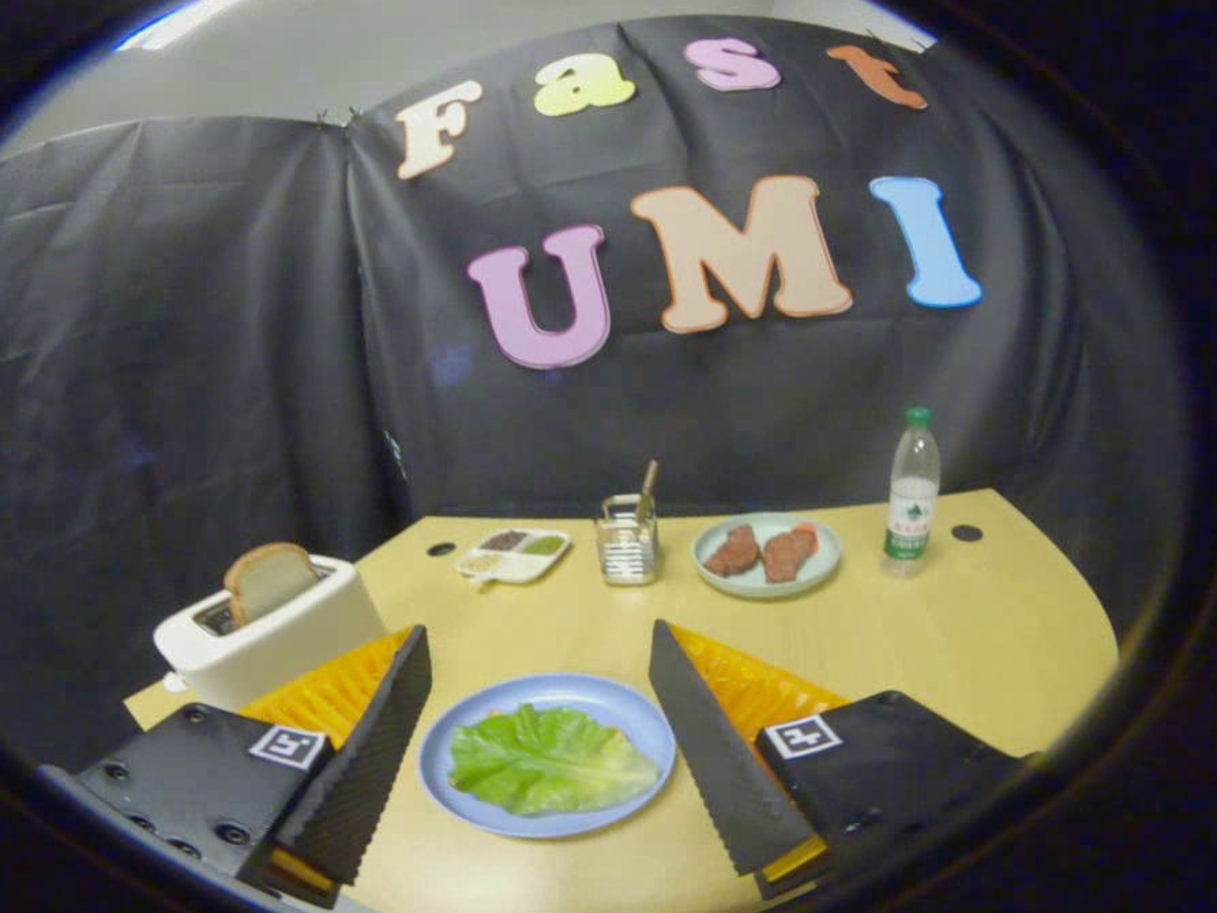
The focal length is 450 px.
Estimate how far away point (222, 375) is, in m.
0.747
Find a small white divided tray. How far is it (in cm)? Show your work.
Location: (514, 555)
Edges: (459, 556), (562, 556)
Span in pixels = 562 - 459 = 103 px
Actual span ~ 16.9 cm
Depth = focal length * actual span / span in pixels = 450 * 16.9 / 103 = 73.8 cm
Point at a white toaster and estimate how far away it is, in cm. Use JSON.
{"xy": [282, 645], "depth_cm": 27.9}
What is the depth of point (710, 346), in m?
0.773
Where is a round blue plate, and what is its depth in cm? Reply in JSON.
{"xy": [551, 688], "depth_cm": 36.6}
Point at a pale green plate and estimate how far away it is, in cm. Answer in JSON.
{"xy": [752, 587], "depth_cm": 47.2}
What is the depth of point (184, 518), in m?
0.669
